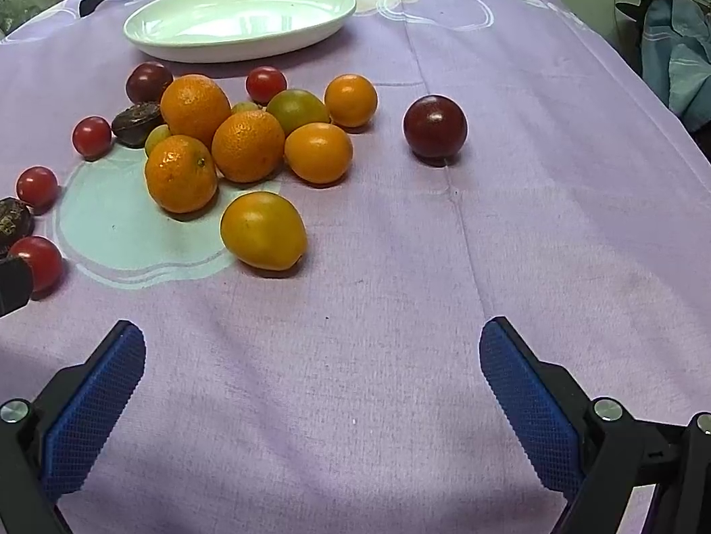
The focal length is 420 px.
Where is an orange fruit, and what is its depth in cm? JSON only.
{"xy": [182, 179], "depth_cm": 21.6}
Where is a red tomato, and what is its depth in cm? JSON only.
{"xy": [92, 137], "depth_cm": 26.9}
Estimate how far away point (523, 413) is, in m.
0.080
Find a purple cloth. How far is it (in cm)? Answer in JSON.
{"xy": [313, 451], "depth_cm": 14.0}
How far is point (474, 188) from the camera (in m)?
0.242
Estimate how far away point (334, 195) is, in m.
0.242
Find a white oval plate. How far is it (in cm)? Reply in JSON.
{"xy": [235, 20], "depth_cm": 46.0}
